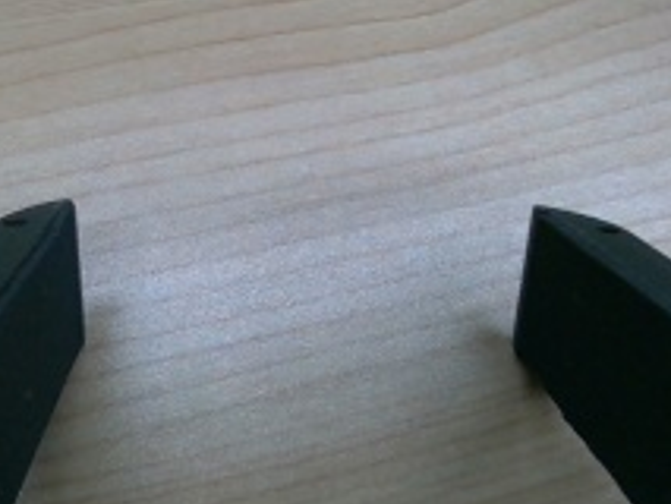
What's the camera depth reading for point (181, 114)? 12.3 cm.
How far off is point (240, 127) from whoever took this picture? 12.3 cm.
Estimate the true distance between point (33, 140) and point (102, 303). 3.5 cm.
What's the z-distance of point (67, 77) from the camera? 12.3 cm.
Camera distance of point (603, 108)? 13.6 cm.
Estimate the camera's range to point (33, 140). 11.6 cm.
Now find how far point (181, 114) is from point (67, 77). 2.4 cm.
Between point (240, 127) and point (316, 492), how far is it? 6.3 cm.
